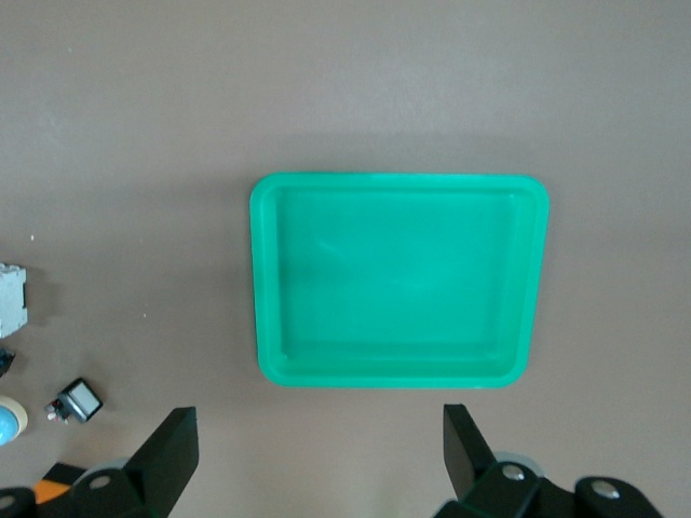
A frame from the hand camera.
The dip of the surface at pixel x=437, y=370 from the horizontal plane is 62 degrees.
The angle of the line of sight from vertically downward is 15 degrees.
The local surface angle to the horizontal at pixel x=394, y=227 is 0 degrees.
